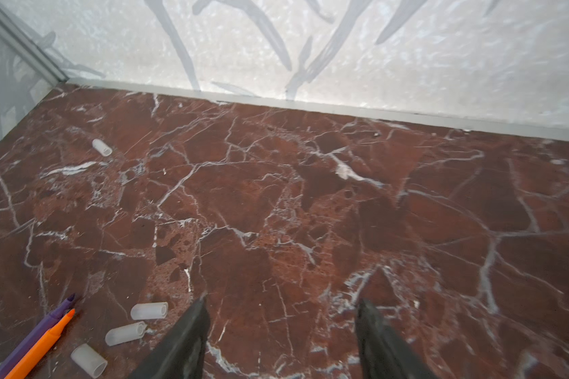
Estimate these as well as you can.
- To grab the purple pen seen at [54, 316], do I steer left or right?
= left
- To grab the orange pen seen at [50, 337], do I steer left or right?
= left
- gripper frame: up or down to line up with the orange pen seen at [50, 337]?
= down
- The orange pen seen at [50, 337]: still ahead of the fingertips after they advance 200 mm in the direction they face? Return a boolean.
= false
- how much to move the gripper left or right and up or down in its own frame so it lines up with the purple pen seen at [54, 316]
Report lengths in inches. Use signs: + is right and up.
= -10, -7
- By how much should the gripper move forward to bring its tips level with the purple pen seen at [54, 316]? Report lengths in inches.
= 4
